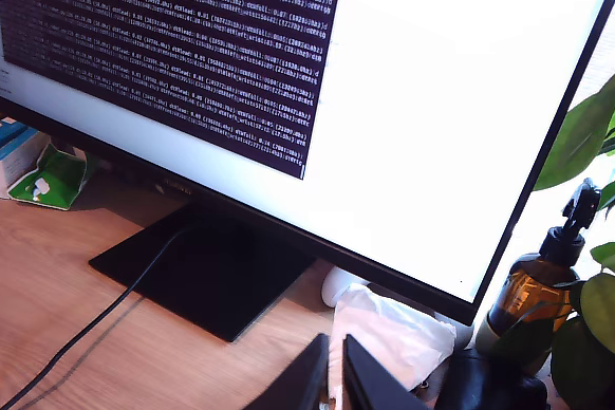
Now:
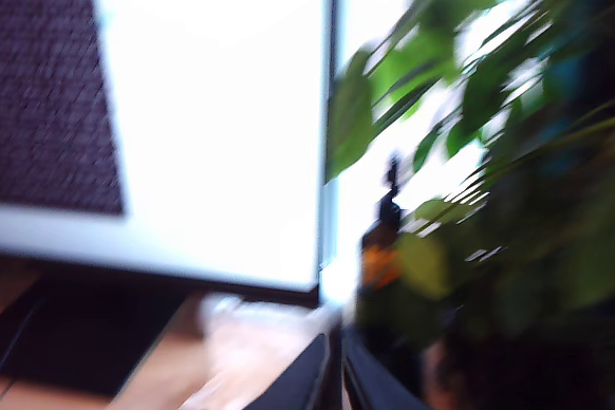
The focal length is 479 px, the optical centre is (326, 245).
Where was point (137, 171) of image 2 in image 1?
[330, 134]
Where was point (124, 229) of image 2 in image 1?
[292, 187]
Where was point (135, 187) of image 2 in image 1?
[322, 149]
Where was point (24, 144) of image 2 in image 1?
[230, 80]
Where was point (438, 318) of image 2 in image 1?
[603, 377]
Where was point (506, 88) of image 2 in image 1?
out of view
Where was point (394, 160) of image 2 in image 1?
[583, 190]
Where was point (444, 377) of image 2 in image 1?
out of view
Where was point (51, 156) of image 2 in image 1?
[251, 99]
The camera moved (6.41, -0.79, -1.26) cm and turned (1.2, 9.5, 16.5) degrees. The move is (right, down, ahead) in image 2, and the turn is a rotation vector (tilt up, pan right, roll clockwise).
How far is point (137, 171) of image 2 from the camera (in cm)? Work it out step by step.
In image 1: (330, 134)
Lens distortion: small
Corrected for the turn = (330, 134) rotated by (-1.2, -9.5, -16.5) degrees = (220, 157)
Disparity in x = 220 − 137 = 83 px
Pixels from centre = 220 − 326 = -106 px
Depth = (focal length × move right − pixels from centre × move ahead) / disparity = (479 × 6.41 − (-106) × (-1.26)) / 83 = (3070.39 − 133.56) / 83 = 2936.83 / 83 = 35.4 cm
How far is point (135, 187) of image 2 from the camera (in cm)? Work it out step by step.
In image 1: (322, 149)
Lens distortion: small
Corrected for the turn = (322, 149) rotated by (-1.2, -9.5, -16.5) degrees = (217, 174)
Disparity in x = 217 − 135 = 82 px
Pixels from centre = 217 − 326 = -109 px
Depth = (focal length × move right − pixels from centre × move ahead) / disparity = (479 × 6.41 − (-109) × (-1.26)) / 82 = (3070.39 − 137.34) / 82 = 2933.05 / 82 = 35.8 cm
